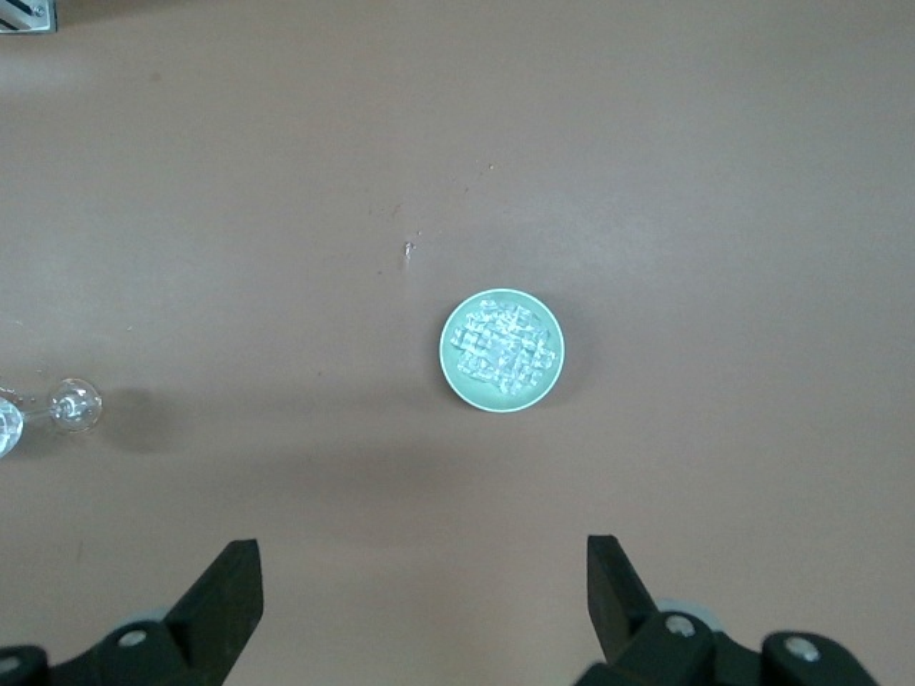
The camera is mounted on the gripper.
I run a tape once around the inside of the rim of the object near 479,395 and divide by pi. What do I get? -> About 12.7 cm.
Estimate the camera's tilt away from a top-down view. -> About 6 degrees.
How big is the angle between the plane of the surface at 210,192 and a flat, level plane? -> About 0 degrees.
